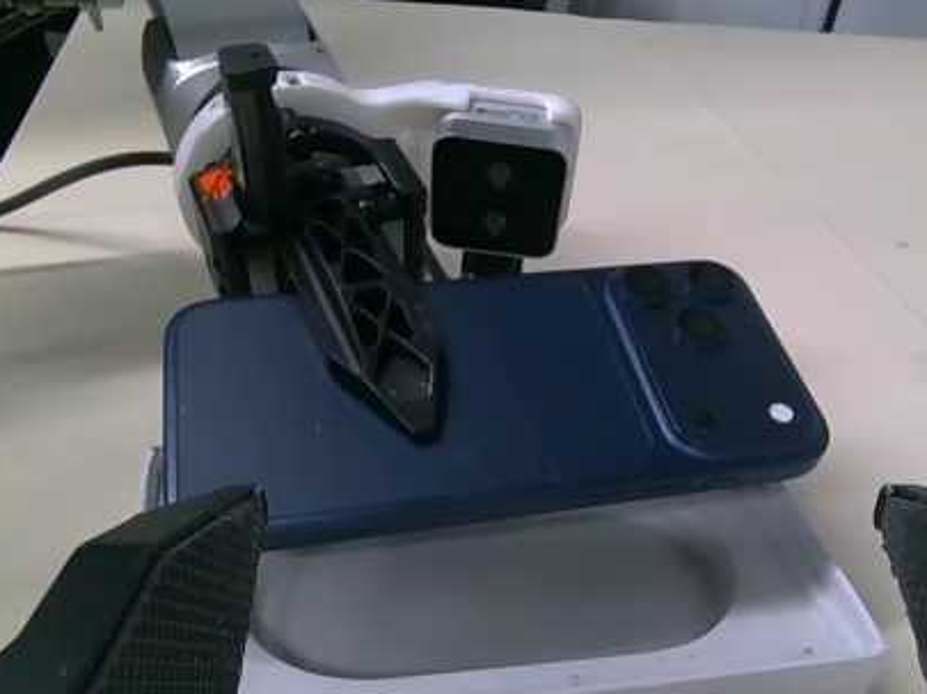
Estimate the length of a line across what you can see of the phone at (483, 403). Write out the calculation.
True size ≈ 14.7 cm
Edge pixels: (164, 430), (799, 378)
Size in pixels = √((799 − 164)² + (430 − 378)²) = 637 px
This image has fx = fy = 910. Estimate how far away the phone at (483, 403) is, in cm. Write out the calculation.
Depth = focal length × true size ÷ size in pixels = 910 × 14.7 ÷ 637 = 21.0 cm
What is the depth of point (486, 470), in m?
0.192
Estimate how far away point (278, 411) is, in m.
0.199
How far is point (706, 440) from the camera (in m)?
0.201
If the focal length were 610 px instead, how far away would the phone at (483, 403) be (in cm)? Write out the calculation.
Depth = focal length × true size ÷ size in pixels = 610 × 14.7 ÷ 637 = 14.1 cm
